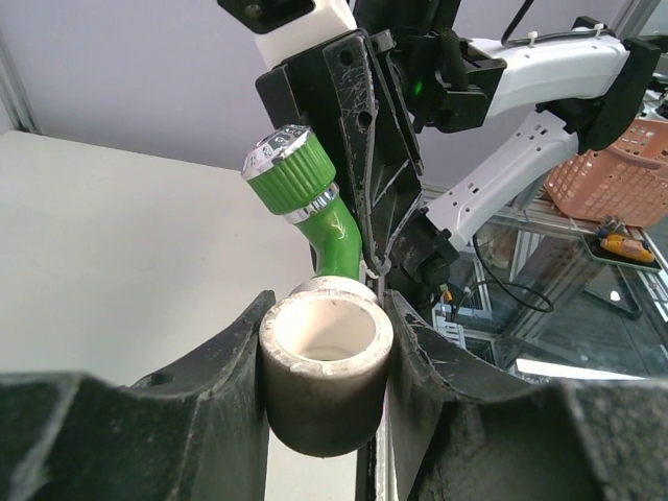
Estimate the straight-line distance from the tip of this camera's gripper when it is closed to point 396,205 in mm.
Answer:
109

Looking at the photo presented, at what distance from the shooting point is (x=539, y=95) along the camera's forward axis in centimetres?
39.7

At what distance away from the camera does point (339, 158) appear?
0.219 meters

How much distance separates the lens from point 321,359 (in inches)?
4.52

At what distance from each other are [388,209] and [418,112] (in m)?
0.139

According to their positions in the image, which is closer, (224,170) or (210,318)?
(210,318)

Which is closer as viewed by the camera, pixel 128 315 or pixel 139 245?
pixel 128 315

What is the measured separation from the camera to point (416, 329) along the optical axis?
107mm

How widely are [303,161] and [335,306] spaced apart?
79mm

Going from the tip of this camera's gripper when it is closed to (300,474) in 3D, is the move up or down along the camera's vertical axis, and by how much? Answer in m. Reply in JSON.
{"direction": "down", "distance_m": 0.222}

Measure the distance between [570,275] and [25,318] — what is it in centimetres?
86.2

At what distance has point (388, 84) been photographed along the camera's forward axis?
9.03 inches

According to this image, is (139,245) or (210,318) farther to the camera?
(139,245)

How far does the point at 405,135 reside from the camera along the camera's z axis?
0.243 m

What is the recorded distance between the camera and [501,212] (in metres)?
0.832

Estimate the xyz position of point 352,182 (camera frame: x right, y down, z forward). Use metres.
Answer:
(0.008, -0.036, 0.210)

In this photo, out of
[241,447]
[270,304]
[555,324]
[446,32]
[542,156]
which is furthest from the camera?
[555,324]

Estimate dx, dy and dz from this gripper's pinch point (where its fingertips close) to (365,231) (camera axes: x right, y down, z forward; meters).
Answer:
(0.017, -0.029, 0.057)

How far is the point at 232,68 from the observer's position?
2.373 ft

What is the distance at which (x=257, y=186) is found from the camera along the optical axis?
175 mm

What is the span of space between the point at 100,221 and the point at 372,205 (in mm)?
586

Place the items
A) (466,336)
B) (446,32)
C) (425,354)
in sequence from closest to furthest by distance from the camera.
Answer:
(425,354)
(446,32)
(466,336)

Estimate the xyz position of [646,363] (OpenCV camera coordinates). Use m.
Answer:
(0.481, 0.175, 0.625)

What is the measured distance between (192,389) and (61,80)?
0.925 m

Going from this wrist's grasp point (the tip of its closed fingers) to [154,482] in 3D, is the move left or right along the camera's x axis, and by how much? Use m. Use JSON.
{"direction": "left", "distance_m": 0.018}

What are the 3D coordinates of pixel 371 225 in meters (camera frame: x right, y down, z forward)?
(0.017, -0.013, 0.209)

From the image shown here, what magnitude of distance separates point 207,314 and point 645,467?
56.7 cm
